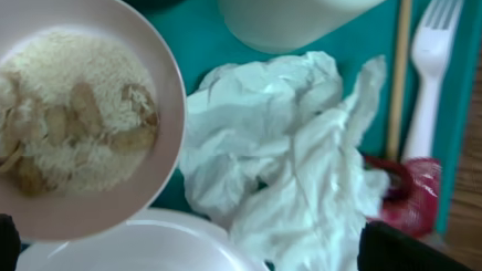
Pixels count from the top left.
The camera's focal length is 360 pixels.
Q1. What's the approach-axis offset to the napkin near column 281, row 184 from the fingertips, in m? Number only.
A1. 0.082

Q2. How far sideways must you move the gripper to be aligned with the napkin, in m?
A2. 0.049 right

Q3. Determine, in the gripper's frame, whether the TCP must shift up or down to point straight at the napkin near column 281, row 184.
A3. down

